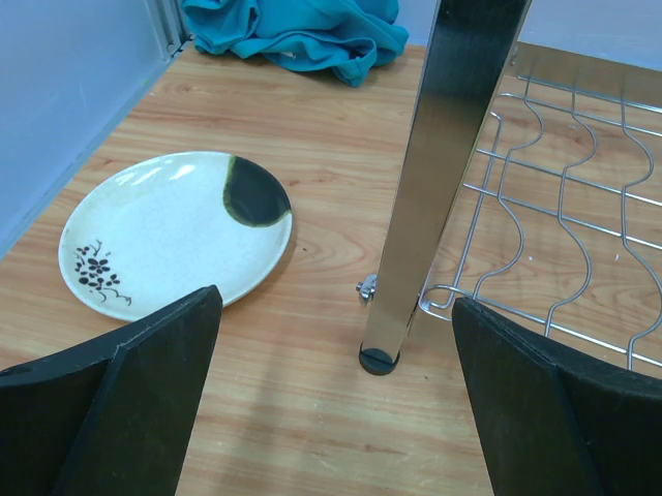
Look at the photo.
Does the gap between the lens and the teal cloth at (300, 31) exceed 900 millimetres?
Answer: No
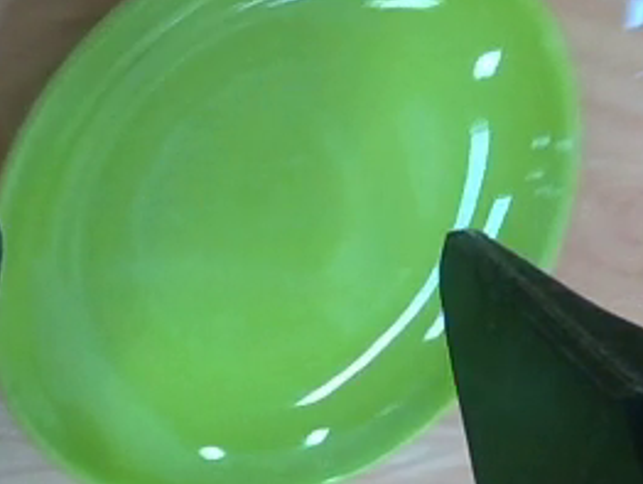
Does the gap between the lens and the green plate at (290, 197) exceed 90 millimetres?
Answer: Yes
